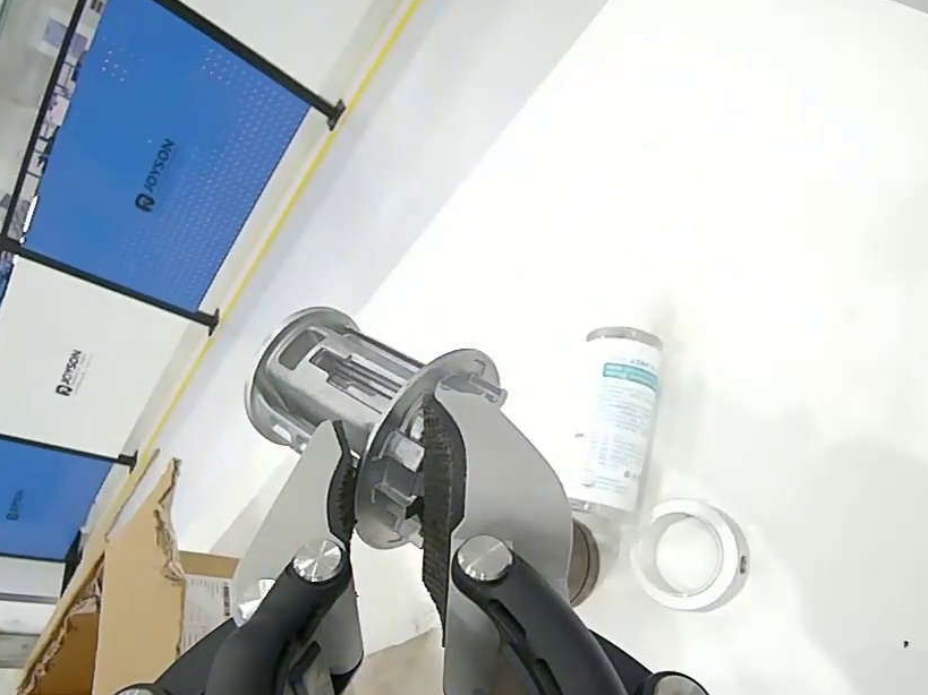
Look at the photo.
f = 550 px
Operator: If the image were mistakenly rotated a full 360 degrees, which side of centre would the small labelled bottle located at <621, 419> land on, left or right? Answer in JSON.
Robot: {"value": "right"}
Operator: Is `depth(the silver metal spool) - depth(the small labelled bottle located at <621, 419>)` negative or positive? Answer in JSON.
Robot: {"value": "negative"}
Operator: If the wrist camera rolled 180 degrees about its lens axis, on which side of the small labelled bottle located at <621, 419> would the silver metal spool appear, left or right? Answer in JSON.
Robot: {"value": "right"}
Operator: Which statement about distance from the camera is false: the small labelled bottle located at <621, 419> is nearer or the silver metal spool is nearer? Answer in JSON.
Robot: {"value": "the small labelled bottle is nearer"}
